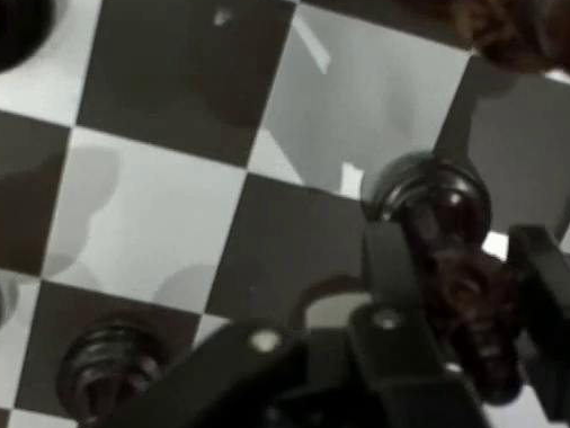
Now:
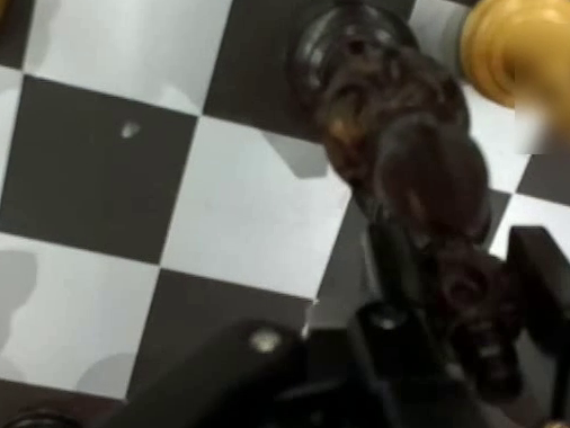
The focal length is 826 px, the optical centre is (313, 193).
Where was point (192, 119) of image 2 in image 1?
[289, 7]
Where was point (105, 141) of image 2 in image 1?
[194, 30]
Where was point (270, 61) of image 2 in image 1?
out of view
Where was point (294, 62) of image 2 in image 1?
out of view
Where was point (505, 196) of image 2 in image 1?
out of view
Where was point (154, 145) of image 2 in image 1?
[248, 35]
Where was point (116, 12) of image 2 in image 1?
out of view
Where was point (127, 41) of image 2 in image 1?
out of view
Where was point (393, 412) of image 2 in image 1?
on the gripper
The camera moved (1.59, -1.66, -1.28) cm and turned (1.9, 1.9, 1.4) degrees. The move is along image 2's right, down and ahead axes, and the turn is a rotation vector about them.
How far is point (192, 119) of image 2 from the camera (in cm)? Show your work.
Same point in image 1: (289, 7)
Lens distortion: small
With the camera's turn undone = (289, 7) rotated by (-1.9, -1.9, -1.4) degrees = (258, 36)
Shift in y = 36 − 119 = -83 px
Pixels from centre = 36 − 193 = -157 px
Depth = (focal length × move down − pixels from centre × move ahead) ÷ shift = (826 × (-1.66) − (-157) × (-1.28)) ÷ (-83) = (-1371.16 − 200.96) ÷ (-83) = -1572.12 ÷ (-83) = 18.9 cm
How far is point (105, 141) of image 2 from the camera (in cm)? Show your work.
Same point in image 1: (194, 30)
Lens distortion: small
With the camera's turn undone = (194, 30) rotated by (-1.9, -1.9, -1.4) degrees = (163, 61)
Shift in y = 61 − 141 = -80 px
Pixels from centre = 61 − 193 = -132 px
Depth = (focal length × move down − pixels from centre × move ahead) ÷ shift = (826 × (-1.66) − (-132) × (-1.28)) ÷ (-80) = (-1371.16 − 168.96) ÷ (-80) = -1540.12 ÷ (-80) = 19.3 cm
